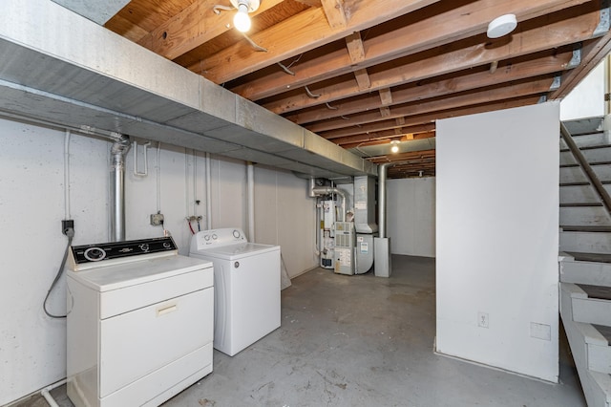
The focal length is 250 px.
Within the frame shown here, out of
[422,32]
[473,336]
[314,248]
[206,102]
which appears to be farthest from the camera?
[314,248]

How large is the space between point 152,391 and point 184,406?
0.79 feet

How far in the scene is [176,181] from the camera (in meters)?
2.77

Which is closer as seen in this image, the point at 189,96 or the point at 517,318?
the point at 189,96

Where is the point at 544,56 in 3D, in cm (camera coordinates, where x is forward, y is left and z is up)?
(182, -172, 106)

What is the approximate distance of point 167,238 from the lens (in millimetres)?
2418

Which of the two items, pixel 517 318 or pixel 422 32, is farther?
pixel 517 318

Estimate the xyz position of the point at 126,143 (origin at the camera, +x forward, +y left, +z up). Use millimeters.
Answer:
(2102, 1488, 496)

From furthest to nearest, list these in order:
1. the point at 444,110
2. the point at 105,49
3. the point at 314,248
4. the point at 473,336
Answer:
the point at 314,248, the point at 444,110, the point at 473,336, the point at 105,49

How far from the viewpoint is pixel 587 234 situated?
2156mm

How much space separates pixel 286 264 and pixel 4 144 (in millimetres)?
3655

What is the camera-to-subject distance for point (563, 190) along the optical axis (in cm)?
252

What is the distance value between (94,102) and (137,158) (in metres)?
0.99

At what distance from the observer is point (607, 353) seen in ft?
4.69

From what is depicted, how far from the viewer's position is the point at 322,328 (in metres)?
2.80

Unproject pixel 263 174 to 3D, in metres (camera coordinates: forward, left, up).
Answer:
(4.13, 0.68, 0.48)

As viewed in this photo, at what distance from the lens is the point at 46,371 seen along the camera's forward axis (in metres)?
1.85

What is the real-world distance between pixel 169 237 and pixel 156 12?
179 cm

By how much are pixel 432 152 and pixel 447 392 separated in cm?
332

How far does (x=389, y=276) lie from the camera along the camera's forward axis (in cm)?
487

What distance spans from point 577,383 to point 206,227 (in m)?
3.61

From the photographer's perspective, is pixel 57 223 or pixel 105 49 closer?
pixel 105 49

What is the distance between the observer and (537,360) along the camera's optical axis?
1950mm
